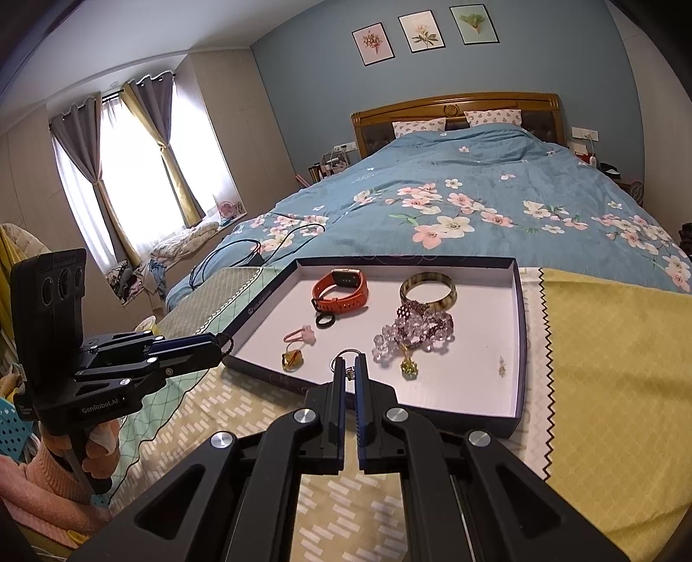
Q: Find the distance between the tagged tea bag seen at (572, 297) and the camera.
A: No tagged tea bag in view
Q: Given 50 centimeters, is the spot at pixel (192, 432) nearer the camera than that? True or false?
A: True
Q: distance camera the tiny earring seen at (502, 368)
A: ~18.5 centimeters
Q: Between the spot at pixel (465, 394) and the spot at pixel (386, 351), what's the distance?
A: ~8.4 centimeters
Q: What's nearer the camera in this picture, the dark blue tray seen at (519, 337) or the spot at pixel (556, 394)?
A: The spot at pixel (556, 394)
